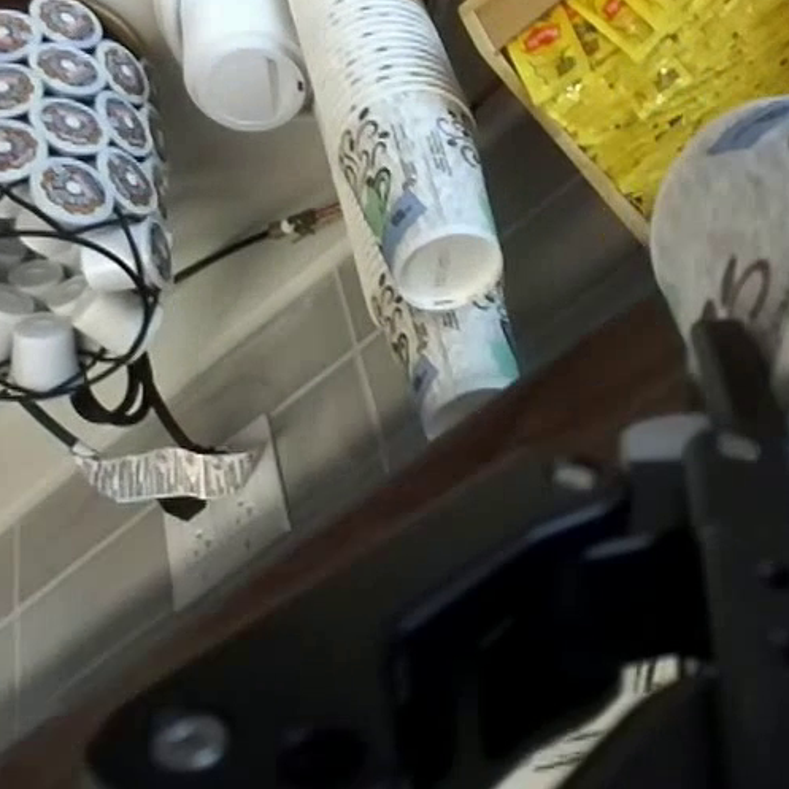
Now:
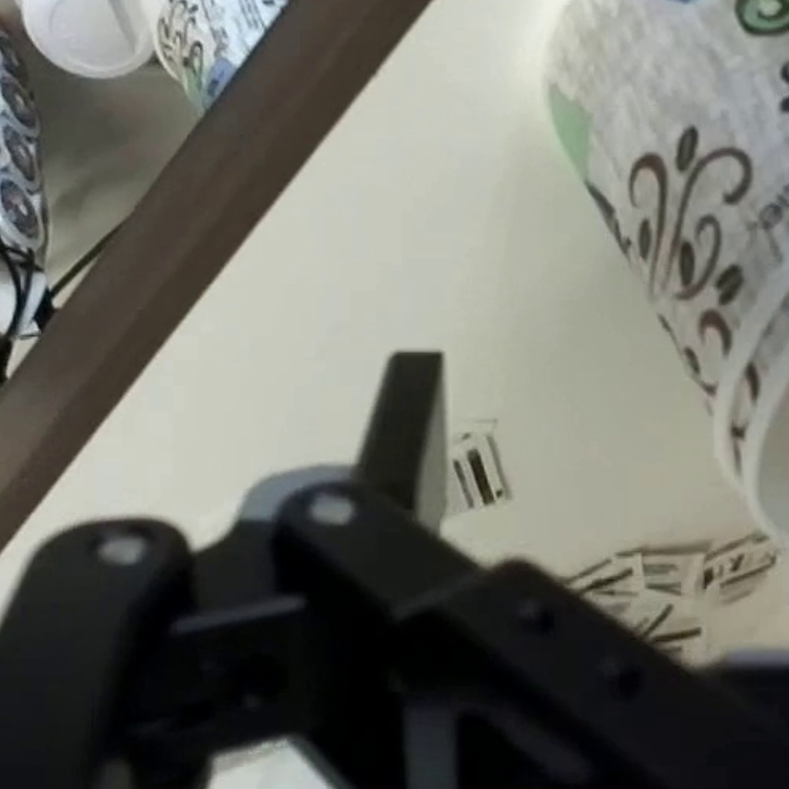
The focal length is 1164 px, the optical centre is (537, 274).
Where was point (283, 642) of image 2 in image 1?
on the gripper
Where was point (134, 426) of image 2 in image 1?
hidden
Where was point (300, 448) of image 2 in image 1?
hidden
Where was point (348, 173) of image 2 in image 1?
hidden
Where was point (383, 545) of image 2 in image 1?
on the gripper
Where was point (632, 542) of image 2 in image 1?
hidden
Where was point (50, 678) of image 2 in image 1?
on the gripper
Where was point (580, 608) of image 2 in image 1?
on the gripper
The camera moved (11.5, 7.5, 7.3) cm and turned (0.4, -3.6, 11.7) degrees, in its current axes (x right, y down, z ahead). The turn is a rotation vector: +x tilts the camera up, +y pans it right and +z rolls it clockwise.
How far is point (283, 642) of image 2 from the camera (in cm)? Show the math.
Match in image 1: it moves with the camera, so can't triangulate
Estimated depth ≈ 11.3 cm
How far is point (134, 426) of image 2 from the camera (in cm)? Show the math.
Match in image 1: hidden, so can't triangulate
Estimated depth ≈ 29.6 cm
